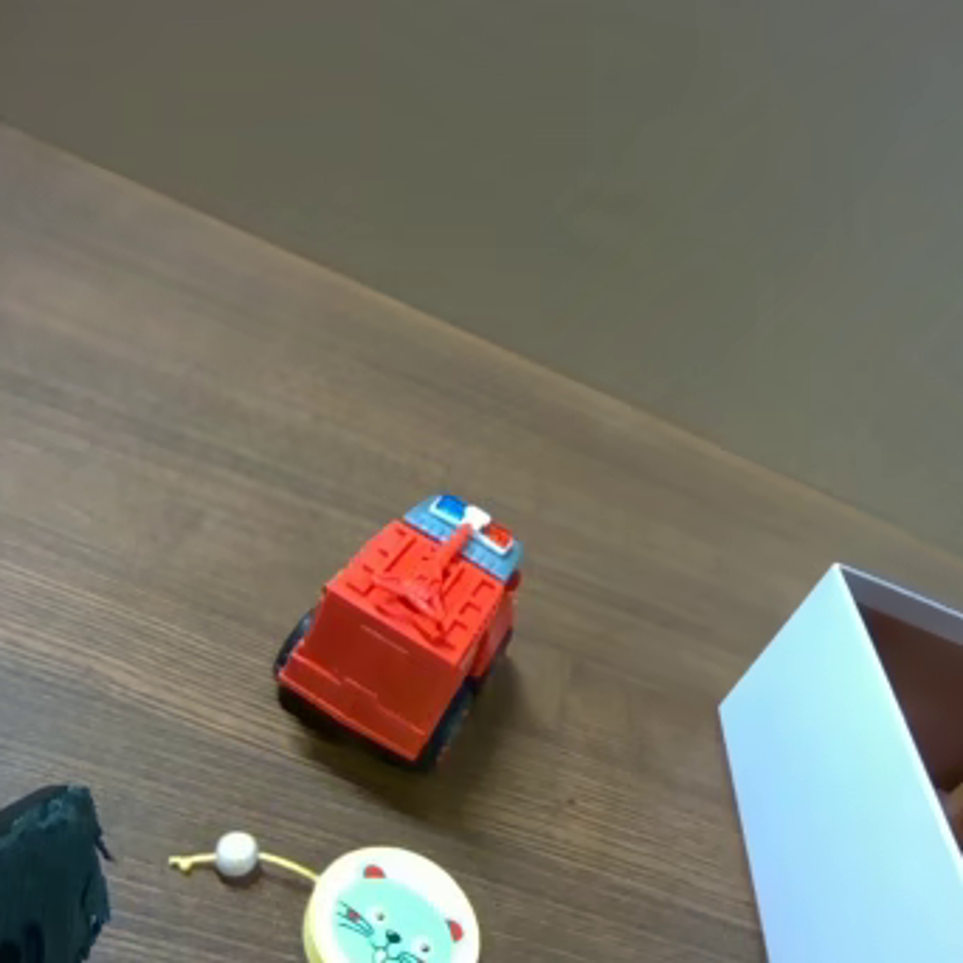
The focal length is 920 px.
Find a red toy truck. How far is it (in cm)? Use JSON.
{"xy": [392, 649], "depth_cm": 27.0}
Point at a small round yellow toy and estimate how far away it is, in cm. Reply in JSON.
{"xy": [392, 939], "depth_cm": 25.2}
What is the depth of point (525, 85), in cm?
53.0
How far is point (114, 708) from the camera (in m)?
0.279
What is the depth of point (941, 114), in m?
0.524
